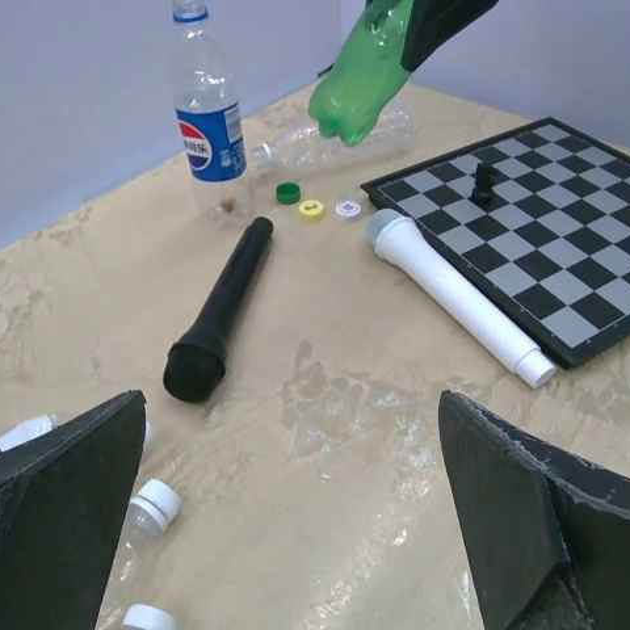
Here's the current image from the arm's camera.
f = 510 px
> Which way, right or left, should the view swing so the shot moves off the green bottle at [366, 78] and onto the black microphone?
left
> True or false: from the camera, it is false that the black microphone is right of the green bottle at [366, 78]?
true
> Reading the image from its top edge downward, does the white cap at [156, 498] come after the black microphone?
yes
